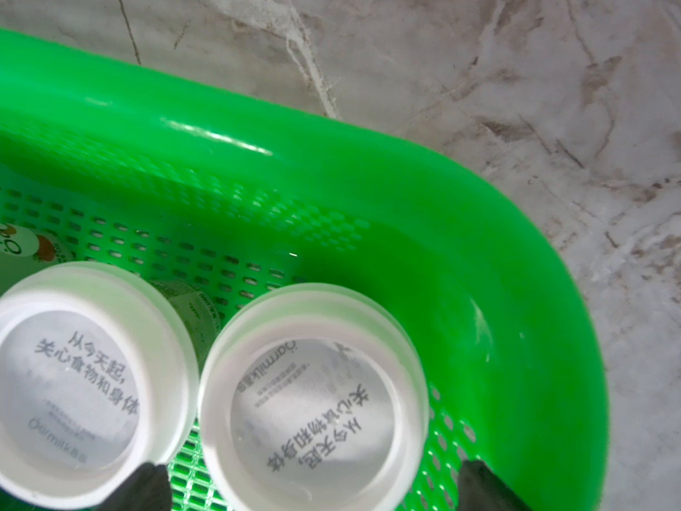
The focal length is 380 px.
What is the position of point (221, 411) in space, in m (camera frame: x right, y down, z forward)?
(-0.035, 0.042, 0.105)

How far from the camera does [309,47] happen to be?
179 millimetres

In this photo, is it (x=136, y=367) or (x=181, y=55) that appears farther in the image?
(x=181, y=55)

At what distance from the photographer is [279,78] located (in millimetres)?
181

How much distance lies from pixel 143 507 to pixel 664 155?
0.760 ft

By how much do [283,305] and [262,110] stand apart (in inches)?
1.96

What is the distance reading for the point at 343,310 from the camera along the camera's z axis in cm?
10.9

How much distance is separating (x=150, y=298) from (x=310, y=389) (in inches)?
2.20

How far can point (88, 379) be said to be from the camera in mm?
108

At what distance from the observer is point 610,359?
0.186 meters

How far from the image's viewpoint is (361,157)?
86 millimetres

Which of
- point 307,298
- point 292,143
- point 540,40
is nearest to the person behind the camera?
point 292,143

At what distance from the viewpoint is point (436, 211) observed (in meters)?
0.087

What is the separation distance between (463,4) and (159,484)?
0.206m

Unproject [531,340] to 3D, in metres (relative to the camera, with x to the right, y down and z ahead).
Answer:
(0.043, 0.018, 0.088)

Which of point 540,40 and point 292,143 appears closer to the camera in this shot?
point 292,143

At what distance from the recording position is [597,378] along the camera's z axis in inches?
3.39

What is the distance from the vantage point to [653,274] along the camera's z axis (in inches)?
7.22

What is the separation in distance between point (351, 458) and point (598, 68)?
0.186 m

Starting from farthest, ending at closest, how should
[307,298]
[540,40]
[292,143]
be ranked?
[540,40], [307,298], [292,143]

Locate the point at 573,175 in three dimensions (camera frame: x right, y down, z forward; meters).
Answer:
(0.105, -0.034, 0.181)
